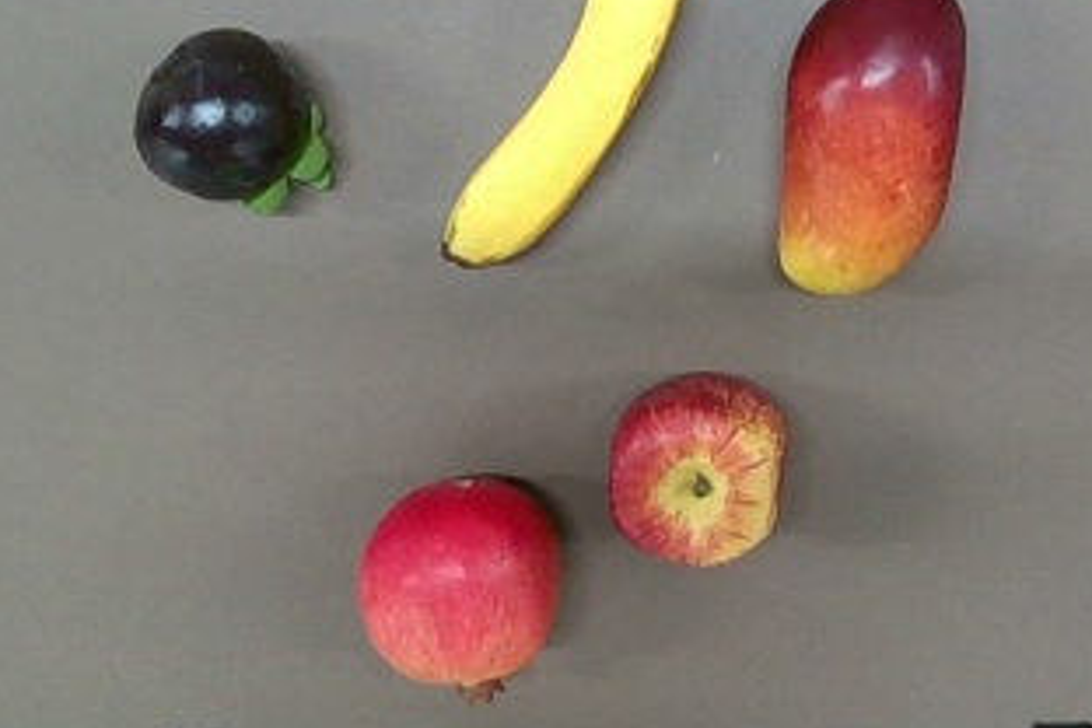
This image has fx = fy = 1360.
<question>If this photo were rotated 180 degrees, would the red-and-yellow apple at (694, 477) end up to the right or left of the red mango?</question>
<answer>right</answer>
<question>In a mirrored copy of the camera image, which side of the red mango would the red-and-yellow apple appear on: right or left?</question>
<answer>right</answer>
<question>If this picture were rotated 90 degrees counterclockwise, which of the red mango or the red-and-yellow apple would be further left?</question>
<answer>the red mango</answer>
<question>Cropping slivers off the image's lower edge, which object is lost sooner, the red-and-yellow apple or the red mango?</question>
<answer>the red-and-yellow apple</answer>
